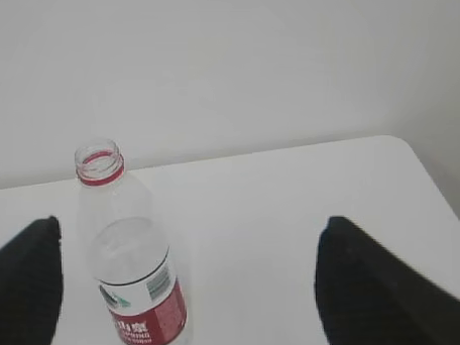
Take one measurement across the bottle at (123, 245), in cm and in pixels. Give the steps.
Real size ≈ 5.6 cm
Edges: (87, 257), (163, 234)
Apparent size = √((163 − 87)² + (257 − 234)²) = 79 px
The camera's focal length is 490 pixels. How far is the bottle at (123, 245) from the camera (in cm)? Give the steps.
Depth = focal length × real size / apparent size = 490 × 5.6 / 79 = 34.7 cm
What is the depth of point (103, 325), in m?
0.470
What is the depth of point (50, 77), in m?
0.575
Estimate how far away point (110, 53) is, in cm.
56.0
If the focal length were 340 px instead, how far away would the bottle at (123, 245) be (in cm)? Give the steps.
Depth = focal length × real size / apparent size = 340 × 5.6 / 79 = 24.1 cm
